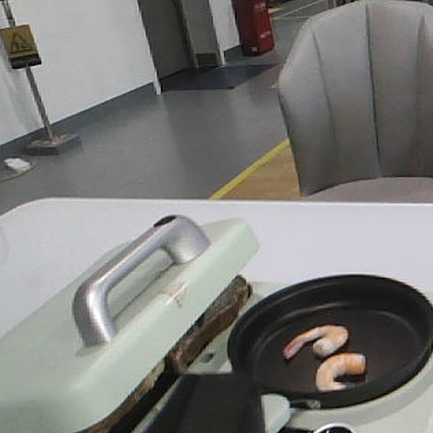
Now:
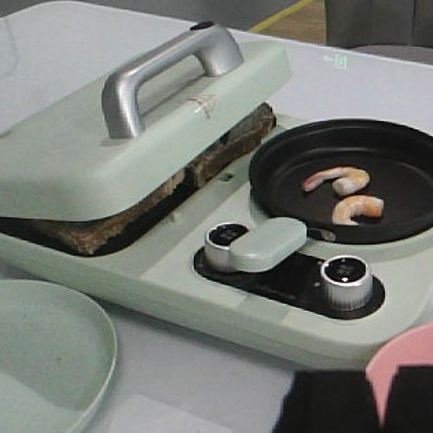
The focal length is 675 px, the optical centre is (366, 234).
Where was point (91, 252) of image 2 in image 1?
out of view
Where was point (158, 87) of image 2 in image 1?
[130, 283]
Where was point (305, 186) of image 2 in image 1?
[286, 353]
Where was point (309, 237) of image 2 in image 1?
[295, 408]
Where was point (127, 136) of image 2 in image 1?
[100, 342]
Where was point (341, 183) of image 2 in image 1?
[321, 344]
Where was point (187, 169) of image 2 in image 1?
[167, 358]
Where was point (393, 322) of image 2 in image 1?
out of view
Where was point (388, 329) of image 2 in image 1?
out of view
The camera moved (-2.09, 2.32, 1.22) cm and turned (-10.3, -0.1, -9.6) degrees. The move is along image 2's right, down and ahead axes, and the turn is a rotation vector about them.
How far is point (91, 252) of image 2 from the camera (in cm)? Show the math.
In image 1: out of view, so can't triangulate
Estimated depth ≈ 45.1 cm
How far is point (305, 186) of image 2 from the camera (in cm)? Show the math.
In image 1: (286, 353)
Lens distortion: small
Corrected for the turn = (286, 353) rotated by (10.3, 0.1, 9.6) degrees = (280, 216)
Disparity in y = 216 - 186 = 30 px
Pixels from centre = 216 - 234 = -18 px
Depth = (focal length · move down - pixels from centre · move ahead) / disparity = (675 · 2.32 - (-18) · 1.22) / 30 = (1566 - (-21.96)) / 30 = 1587.96 / 30 = 52.9 cm
